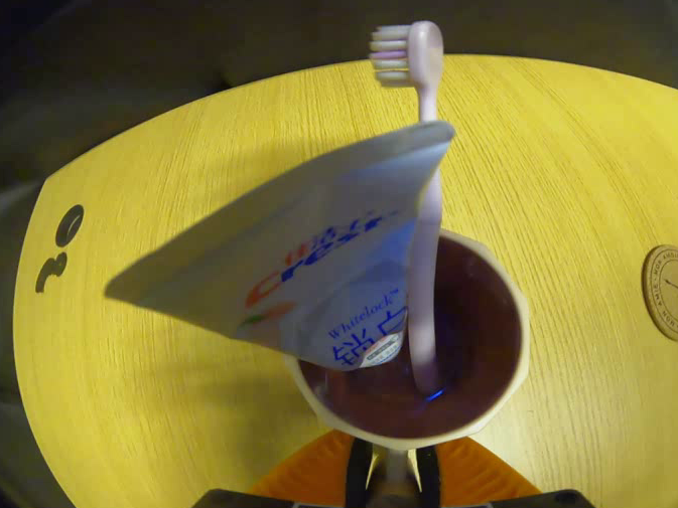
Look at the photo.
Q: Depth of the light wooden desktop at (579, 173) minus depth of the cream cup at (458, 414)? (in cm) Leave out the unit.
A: 12.3
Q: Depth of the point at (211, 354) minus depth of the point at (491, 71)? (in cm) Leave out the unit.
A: -8.2
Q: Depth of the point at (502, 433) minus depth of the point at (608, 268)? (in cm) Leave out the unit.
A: -2.8
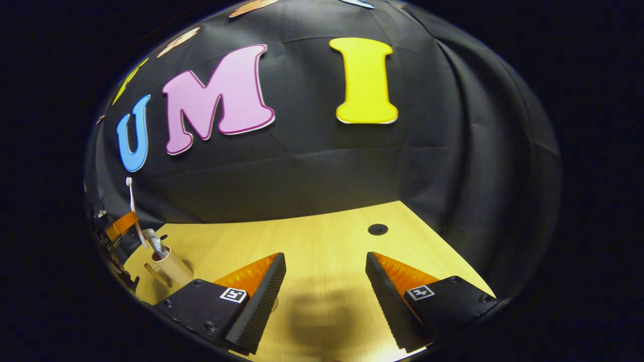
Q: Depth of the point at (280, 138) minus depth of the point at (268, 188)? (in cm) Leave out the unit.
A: -7.4
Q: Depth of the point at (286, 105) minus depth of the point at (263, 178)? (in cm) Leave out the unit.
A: -9.5
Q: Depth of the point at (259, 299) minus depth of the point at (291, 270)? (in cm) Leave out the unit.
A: -23.5
